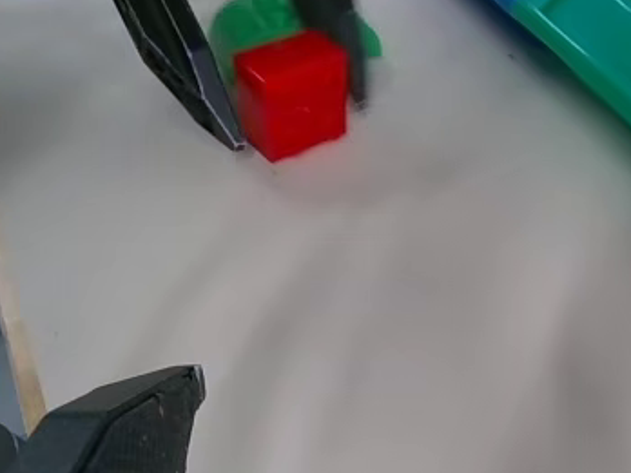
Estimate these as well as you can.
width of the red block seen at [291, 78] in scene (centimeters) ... 4
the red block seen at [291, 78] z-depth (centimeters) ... 22
